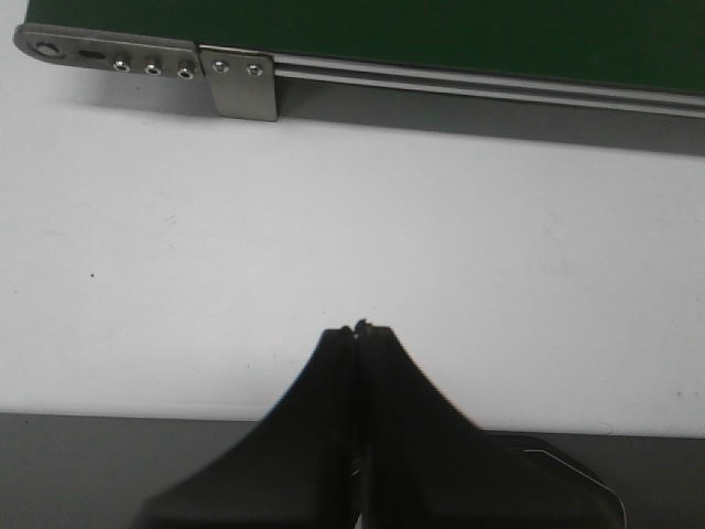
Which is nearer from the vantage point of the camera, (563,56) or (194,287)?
(563,56)

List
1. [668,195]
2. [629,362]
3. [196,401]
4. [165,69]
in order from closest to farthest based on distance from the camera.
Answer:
1. [165,69]
2. [196,401]
3. [629,362]
4. [668,195]

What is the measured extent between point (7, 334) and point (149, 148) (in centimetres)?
12.1

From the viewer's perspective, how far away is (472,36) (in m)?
0.264

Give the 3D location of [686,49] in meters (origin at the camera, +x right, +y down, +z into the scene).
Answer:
(0.169, -0.097, 0.276)

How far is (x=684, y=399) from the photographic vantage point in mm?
308

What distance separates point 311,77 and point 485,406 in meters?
0.196

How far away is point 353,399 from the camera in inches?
4.02

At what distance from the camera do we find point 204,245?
0.980ft

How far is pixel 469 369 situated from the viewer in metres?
0.299

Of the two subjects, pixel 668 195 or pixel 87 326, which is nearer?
pixel 87 326

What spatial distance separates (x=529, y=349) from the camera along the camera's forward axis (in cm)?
30.5

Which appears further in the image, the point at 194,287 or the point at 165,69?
the point at 194,287

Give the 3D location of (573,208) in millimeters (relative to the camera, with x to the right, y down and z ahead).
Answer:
(132, -19, 326)

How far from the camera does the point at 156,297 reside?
290 mm

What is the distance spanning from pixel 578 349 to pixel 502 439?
0.067m

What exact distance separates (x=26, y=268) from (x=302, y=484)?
0.915 ft

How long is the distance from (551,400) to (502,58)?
184 millimetres

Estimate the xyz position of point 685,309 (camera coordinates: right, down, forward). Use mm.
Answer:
(195, 41, 320)

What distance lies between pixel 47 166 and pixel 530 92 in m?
0.259

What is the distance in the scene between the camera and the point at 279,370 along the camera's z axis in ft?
0.947

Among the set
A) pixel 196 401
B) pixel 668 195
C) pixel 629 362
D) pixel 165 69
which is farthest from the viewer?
pixel 668 195

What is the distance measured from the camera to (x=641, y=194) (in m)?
0.333
